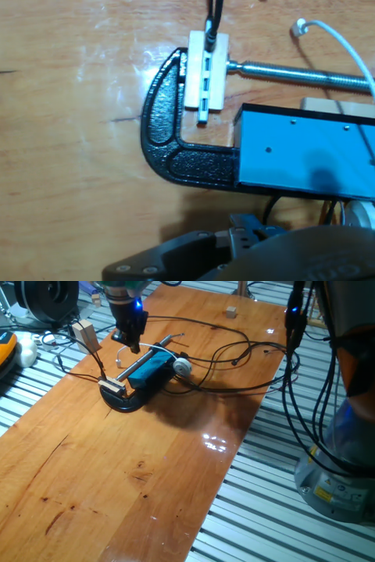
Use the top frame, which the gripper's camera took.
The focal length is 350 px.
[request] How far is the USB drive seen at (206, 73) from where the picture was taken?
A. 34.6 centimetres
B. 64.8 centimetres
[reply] A. 34.6 centimetres
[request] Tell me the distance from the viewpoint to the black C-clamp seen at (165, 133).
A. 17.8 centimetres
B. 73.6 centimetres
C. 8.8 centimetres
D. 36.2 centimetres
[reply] D. 36.2 centimetres
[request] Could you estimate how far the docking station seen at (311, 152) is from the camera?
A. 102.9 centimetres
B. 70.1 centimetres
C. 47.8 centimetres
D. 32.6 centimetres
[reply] D. 32.6 centimetres
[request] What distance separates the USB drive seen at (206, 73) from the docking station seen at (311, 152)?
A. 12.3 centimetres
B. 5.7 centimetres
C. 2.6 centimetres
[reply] A. 12.3 centimetres
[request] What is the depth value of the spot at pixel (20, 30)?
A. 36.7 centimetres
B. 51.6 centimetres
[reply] A. 36.7 centimetres
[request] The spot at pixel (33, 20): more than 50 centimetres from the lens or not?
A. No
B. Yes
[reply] A. No
